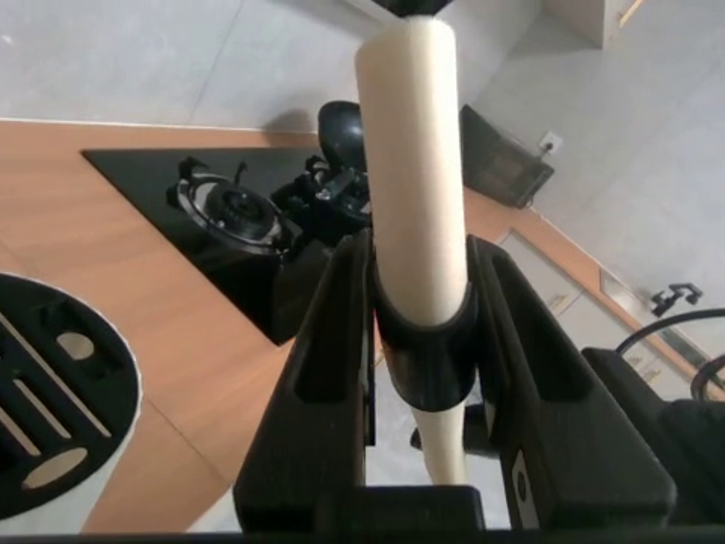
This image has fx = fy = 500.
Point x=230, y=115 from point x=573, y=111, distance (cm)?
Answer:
~149.7 centimetres
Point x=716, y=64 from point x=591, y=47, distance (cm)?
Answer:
~43.9 centimetres
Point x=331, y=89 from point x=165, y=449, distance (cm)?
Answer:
~98.6 centimetres
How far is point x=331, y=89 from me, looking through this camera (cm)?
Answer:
~122.4 centimetres
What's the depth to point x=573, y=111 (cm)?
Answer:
~196.9 centimetres
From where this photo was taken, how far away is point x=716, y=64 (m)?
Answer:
~1.728 metres
